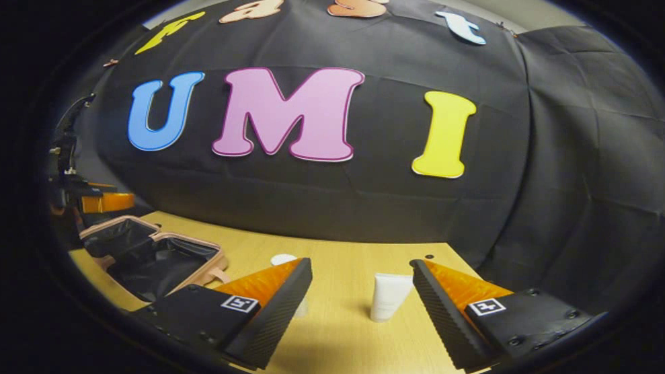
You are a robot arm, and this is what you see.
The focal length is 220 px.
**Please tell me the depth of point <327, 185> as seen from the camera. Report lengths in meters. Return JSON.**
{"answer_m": 0.548}

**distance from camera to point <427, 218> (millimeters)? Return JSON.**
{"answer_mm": 590}

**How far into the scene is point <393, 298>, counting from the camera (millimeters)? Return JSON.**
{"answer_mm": 276}

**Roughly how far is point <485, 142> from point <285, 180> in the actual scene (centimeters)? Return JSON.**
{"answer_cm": 61.0}

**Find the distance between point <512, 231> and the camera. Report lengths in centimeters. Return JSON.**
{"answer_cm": 59.4}

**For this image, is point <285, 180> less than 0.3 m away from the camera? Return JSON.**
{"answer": false}

